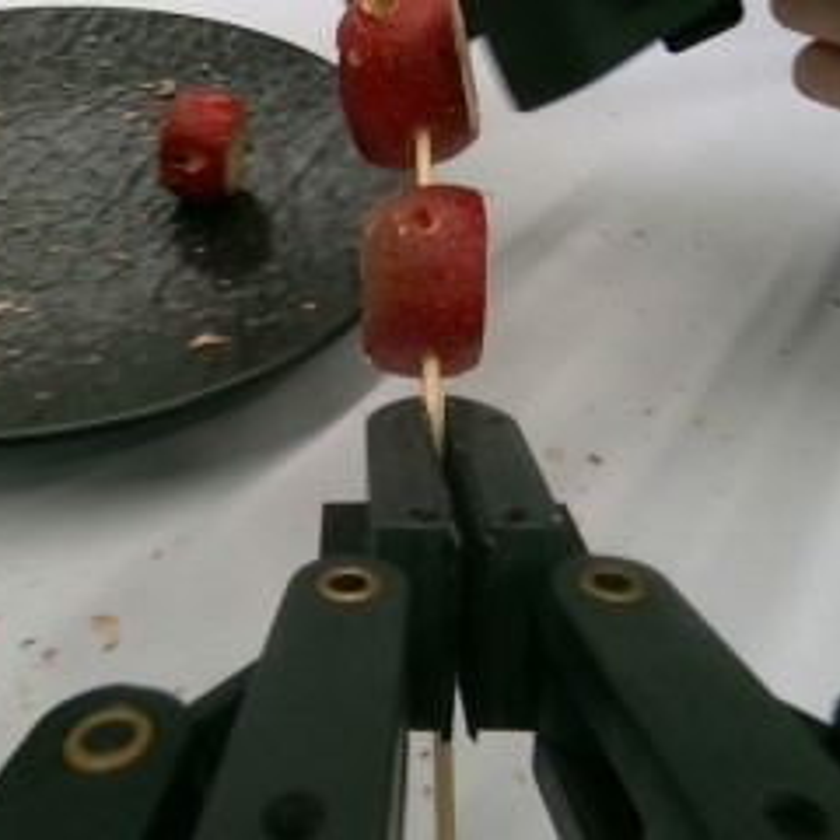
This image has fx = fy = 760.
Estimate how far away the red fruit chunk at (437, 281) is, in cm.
10.6
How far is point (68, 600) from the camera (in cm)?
14.9
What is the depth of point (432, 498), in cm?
8.4
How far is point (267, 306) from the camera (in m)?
0.18
